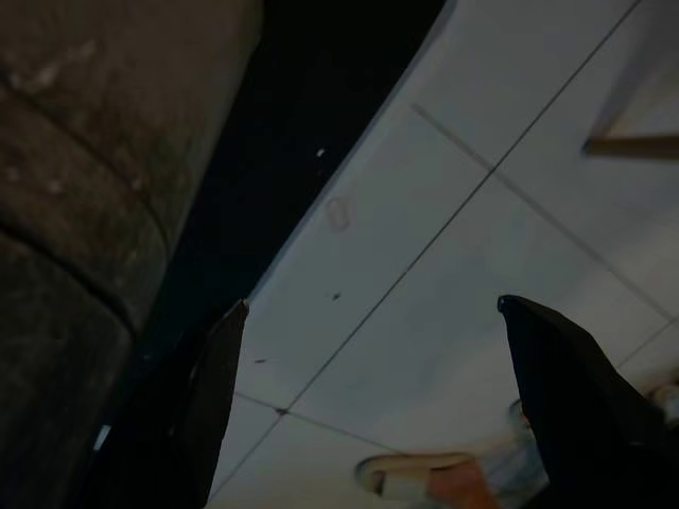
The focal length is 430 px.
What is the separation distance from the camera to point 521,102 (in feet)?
1.944

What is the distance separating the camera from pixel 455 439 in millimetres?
861

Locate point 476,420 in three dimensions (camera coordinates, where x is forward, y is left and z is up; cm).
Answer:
(85.3, -27.2, -34.6)

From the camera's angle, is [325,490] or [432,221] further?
[325,490]

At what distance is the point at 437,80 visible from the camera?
564mm

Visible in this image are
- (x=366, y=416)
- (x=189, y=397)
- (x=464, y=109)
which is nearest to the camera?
(x=189, y=397)

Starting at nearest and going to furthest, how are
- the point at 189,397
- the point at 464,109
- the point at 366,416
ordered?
the point at 189,397 < the point at 464,109 < the point at 366,416

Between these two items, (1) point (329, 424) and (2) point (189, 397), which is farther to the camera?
(1) point (329, 424)

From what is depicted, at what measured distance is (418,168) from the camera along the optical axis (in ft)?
2.094

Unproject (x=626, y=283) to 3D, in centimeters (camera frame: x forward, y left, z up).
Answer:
(76.8, -51.3, -6.5)

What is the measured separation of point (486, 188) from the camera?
0.663 meters

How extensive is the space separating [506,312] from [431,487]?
1.009 m

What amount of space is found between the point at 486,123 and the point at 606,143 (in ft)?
0.645

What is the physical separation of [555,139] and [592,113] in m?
0.061

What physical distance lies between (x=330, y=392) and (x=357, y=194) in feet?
1.269

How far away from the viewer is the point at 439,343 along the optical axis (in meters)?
0.794

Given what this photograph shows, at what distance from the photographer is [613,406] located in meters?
0.071

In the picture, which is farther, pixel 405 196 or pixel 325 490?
pixel 325 490

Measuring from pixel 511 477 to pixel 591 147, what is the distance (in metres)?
0.704

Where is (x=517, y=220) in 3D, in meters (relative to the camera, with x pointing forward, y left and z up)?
(0.691, -0.285, 0.044)

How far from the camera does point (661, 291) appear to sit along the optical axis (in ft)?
2.562

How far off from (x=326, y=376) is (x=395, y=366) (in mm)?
128

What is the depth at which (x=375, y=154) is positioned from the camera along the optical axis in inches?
24.11
